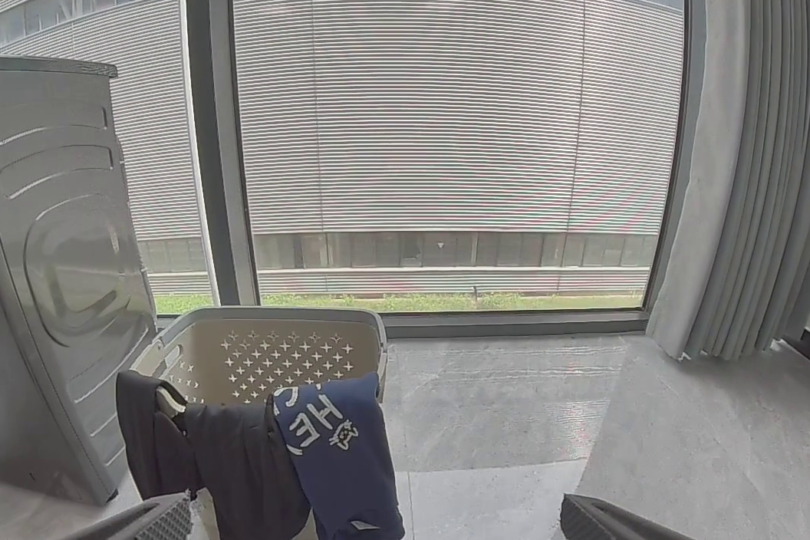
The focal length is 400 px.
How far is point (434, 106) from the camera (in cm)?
107.0
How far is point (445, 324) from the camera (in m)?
1.29
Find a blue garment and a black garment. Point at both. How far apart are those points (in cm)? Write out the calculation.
Blue garment: at (330, 428), depth ~ 46.5 cm
Black garment: at (244, 465), depth ~ 48.9 cm
Gap in the image plane ~ 13.4 cm
Depth gap = 48.9 - 46.5 = 2.4 cm
Total distance = sqrt(gap in the image plane**2 + depth gap**2) = sqrt(13.4**2 + 2.4**2) = 13.6 cm
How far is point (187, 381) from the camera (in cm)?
69.0
